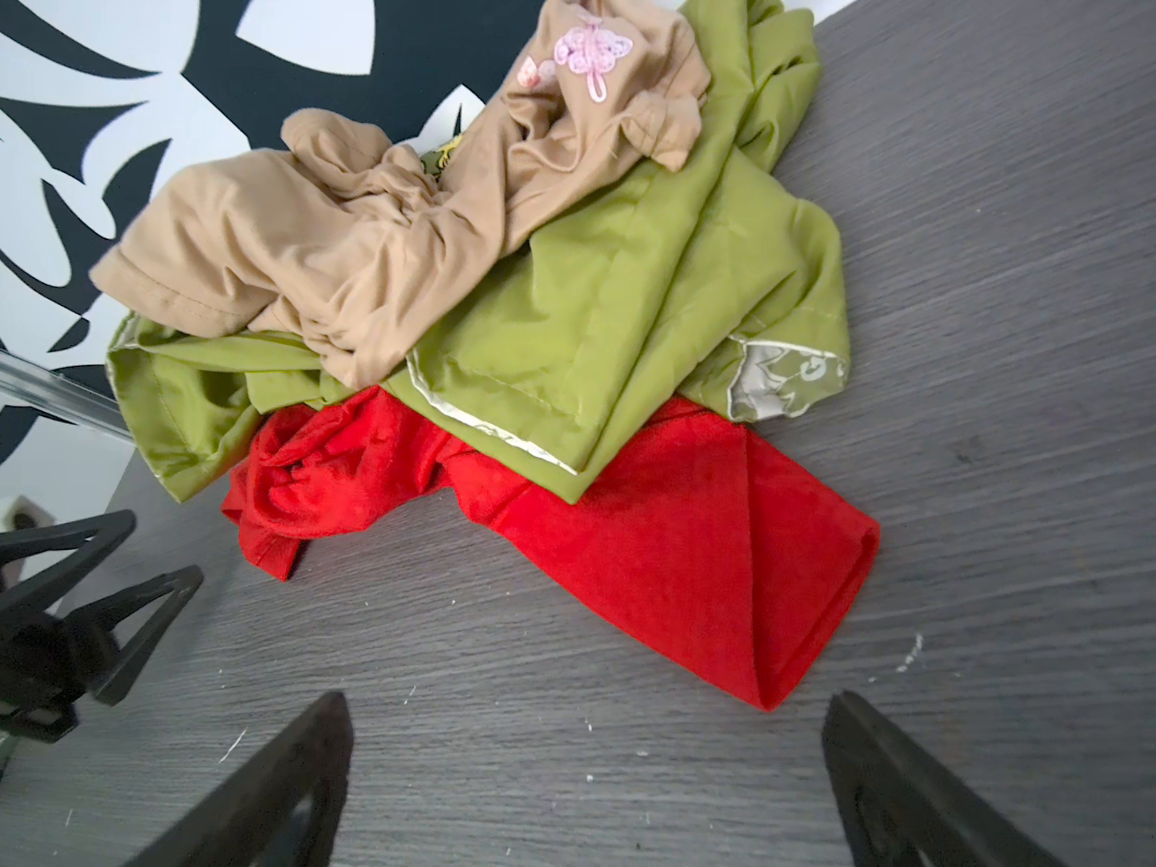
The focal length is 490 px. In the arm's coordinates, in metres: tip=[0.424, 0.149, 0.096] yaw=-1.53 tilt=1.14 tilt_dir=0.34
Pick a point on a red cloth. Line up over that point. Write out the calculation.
Red cloth: pixel (706, 546)
Going straight down, the gripper lands at: (729, 736)
Gap right in the image ≈ 0.004 m
Gap up in the image ≈ 0.054 m
Image right, in the arm's axes = (cos(yaw), sin(yaw)) = (cos(-1.53), sin(-1.53)) = (0.041, -0.999)
Image up, in the arm's axes = (-sin(yaw), cos(yaw)) = (0.999, 0.041)
Move = gap right * image right + gap up * image up = 0.004 * (0.041, -0.999) + 0.054 * (0.999, 0.041) = (0.054, -0.002) m
Goal = tip + move = (0.424, 0.149) + (0.054, -0.002) = (0.478, 0.147) m
Distance to move = sqrt(0.054^2 + (-0.002)^2) = 0.054 m
Lined up before the move (within 0.02 m)? 0.054 >= 0.02, so no
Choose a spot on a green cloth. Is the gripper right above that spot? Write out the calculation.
Green cloth: pixel (678, 287)
Going straight down, the gripper lands at: (729, 736)
Gap right in the image ≈ 0.017 m, after correcting for the viewing angle (in raw pixels, the point is left of the landing spot)
Gap up in the image ≈ 0.140 m
Image right, in the arm's axes = (cos(yaw), sin(yaw)) = (cos(-1.53), sin(-1.53)) = (0.041, -0.999)
Image up, in the arm's axes = (-sin(yaw), cos(yaw)) = (0.999, 0.041)
Move = gap right * image right + gap up * image up = 0.017 * (0.041, -0.999) + 0.140 * (0.999, 0.041) = (0.141, -0.011) m
Goal = tip + move = (0.424, 0.149) + (0.141, -0.011) = (0.565, 0.138) m
Distance to move = sqrt(0.141^2 + (-0.011)^2) = 0.141 m
Lined up (within 0.02 m)? 0.141 >= 0.02, so no
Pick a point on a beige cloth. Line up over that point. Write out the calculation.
Beige cloth: pixel (321, 242)
Going straight down, the gripper lands at: (729, 736)
Gap right in the image ≈ -0.131 m
Gap up in the image ≈ 0.193 m
Image right, in the arm's axes = (cos(yaw), sin(yaw)) = (cos(-1.53), sin(-1.53)) = (0.041, -0.999)
Image up, in the arm's axes = (-sin(yaw), cos(yaw)) = (0.999, 0.041)
Move = gap right * image right + gap up * image up = -0.131 * (0.041, -0.999) + 0.193 * (0.999, 0.041) = (0.187, 0.139) m
Goal = tip + move = (0.424, 0.149) + (0.187, 0.139) = (0.611, 0.288) m
Distance to move = sqrt(0.187^2 + 0.139^2) = 0.233 m
Lined up before the move (within 0.02 m)? 0.233 >= 0.02, so no
